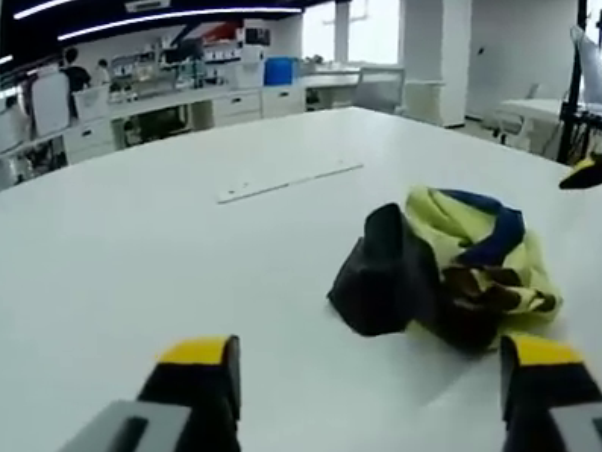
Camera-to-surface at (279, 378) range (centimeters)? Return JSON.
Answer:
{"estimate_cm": 22.6}
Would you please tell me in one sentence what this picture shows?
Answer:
The picture shows a gripper's view of a crumpled, multicoloured cloth on a white table in a workshop or lab-like room.
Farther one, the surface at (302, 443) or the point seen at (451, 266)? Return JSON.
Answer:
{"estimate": "point seen at (451, 266)"}
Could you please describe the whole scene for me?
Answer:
A crumpled piece of fabric in yellow-green, black and blue lies on a large white table, with two yellow-tipped gripper fingers in the foreground. A thin, flat white strip also rests on the table. Behind it is a bright room with counters, drawers, chairs and windows.
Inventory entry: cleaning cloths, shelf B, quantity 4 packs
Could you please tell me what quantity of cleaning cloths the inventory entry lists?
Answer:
The entry lists 4 packs of cleaning cloths.
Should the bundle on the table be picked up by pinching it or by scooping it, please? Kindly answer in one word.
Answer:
Pinching
